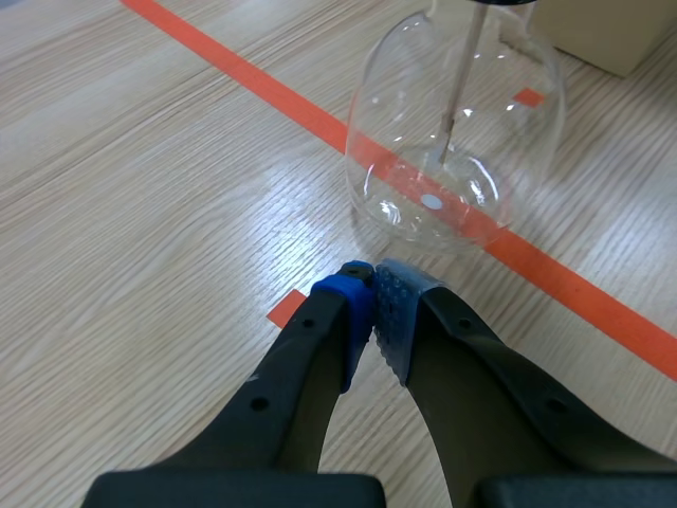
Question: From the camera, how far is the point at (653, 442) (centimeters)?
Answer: 16.5 cm.

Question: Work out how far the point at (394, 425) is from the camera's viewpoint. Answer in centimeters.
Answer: 17.2 cm.

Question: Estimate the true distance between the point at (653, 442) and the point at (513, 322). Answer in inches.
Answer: 2.7 in.

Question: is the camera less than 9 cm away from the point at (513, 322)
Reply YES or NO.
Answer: NO.

